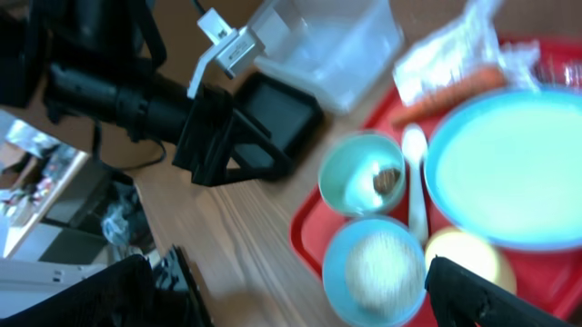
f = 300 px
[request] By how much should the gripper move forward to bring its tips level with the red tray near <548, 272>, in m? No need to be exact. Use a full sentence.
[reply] Moving straight along its axis, the tool tip reaches the level of the red tray near <548, 272> after 0.14 m.
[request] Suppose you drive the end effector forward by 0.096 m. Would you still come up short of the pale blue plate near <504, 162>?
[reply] Yes.
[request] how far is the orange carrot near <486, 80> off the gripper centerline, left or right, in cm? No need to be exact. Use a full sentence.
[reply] Measured left/right from the fingertips, the orange carrot near <486, 80> sits 24 cm right.
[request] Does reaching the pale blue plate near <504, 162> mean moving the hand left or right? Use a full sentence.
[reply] The pale blue plate near <504, 162> is positioned to the gripper's right.
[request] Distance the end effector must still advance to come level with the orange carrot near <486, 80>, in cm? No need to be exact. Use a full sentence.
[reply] To be level with the orange carrot near <486, 80>, the gripper must still advance 30 cm.
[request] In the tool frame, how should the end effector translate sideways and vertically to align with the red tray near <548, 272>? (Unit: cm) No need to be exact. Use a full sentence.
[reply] To line the gripper up with the red tray near <548, 272> in its own frame, it should move 24 cm right and 14 cm down.
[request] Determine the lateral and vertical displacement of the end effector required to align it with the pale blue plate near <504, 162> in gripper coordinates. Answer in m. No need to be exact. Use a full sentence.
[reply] The sideways and vertical offset from the gripper's axis to the pale blue plate near <504, 162> is 0.25 m right and 0.07 m down.
